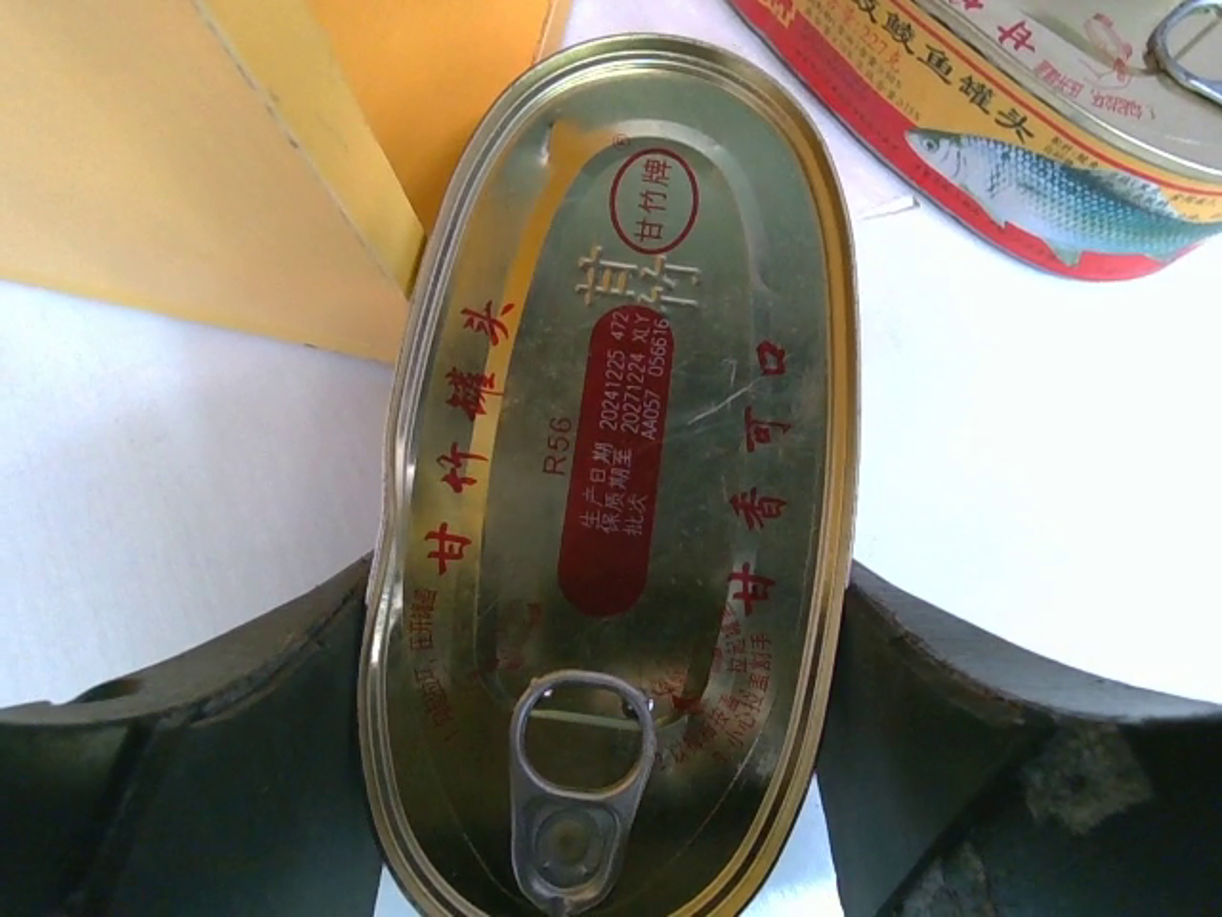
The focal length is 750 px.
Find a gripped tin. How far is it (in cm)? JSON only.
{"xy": [611, 478], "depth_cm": 11.7}
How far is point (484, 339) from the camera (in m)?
0.121
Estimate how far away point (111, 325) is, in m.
0.166
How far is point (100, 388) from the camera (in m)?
0.164
